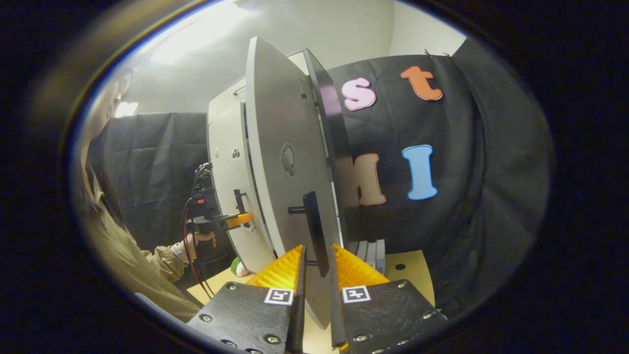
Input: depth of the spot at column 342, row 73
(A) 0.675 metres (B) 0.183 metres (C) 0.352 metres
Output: A
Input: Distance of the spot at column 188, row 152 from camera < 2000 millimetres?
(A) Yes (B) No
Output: A
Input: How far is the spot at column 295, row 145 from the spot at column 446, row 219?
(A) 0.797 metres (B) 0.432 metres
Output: A
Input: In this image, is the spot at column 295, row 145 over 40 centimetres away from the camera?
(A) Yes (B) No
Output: B
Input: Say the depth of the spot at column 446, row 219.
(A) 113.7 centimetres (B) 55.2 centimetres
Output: B
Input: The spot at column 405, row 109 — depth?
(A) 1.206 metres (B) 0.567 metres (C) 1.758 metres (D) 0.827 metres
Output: B
